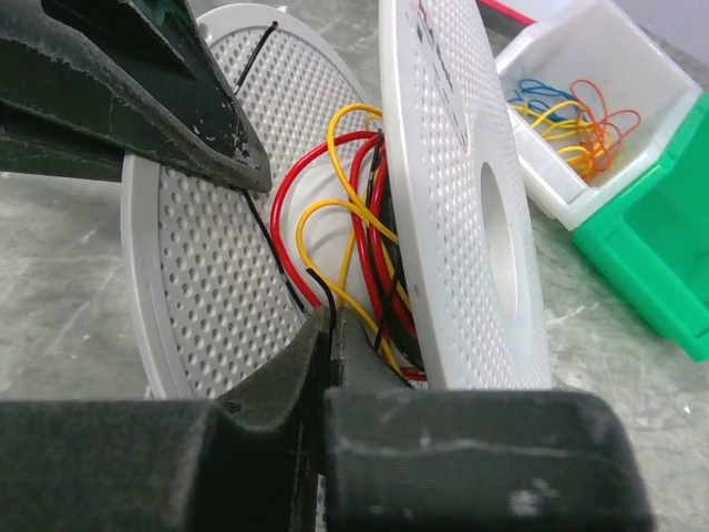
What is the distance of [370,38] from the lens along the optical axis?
0.372 meters

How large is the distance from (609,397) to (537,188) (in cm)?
14.4

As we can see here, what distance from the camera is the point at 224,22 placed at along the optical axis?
0.487ft

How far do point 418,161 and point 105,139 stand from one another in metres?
0.064

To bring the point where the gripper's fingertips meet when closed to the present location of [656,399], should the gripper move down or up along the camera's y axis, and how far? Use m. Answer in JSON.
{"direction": "down", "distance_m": 0.073}

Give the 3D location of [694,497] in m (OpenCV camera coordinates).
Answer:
(0.214, 0.146, 0.300)

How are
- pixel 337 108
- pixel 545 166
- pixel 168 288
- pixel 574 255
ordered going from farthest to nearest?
pixel 574 255, pixel 545 166, pixel 337 108, pixel 168 288

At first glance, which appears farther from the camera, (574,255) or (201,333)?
(574,255)

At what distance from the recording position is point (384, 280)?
0.138m

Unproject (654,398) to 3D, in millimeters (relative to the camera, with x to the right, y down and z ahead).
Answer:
(203, 90, 323)

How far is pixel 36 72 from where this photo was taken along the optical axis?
0.078 meters

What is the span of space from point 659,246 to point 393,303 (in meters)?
0.358

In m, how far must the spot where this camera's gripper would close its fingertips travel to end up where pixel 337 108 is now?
0.091

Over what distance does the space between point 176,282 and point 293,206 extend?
0.045 meters

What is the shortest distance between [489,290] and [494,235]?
5.7 cm

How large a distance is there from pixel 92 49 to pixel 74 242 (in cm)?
16.6

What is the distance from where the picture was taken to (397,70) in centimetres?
9.3

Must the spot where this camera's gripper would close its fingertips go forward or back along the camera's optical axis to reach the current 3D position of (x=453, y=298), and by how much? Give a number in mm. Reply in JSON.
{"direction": "back", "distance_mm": 48}

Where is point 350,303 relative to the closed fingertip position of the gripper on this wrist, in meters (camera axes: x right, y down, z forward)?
(0.004, -0.007, -0.007)

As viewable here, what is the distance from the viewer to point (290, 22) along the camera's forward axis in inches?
7.01

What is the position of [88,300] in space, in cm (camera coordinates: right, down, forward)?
(-11.9, 1.6, 21.4)

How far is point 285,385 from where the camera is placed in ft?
0.284

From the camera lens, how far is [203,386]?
0.117 m

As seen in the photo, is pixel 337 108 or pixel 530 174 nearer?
pixel 337 108

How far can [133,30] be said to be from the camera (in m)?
0.103

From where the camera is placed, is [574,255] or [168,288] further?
[574,255]

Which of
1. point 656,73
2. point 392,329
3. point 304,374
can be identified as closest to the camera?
point 304,374
